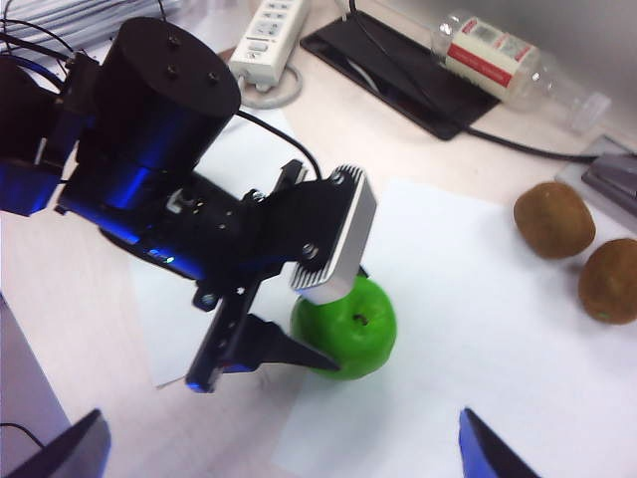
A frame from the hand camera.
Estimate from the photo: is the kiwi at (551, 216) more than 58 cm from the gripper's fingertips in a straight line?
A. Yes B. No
B. No
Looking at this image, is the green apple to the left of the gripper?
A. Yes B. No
B. No
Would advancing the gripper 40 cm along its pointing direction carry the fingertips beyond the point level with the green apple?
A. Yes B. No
A. Yes
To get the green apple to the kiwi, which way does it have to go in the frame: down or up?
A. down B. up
B. up
